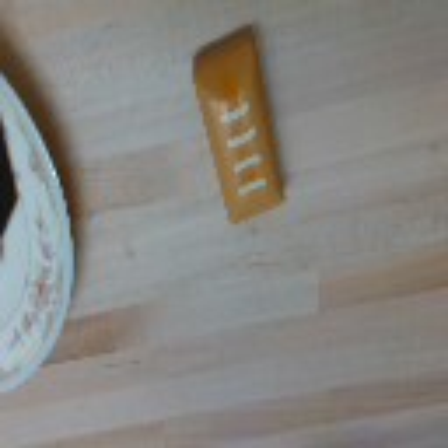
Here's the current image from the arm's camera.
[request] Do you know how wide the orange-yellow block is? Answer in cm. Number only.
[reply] 4.4
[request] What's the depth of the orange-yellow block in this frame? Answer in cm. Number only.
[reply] 30.1
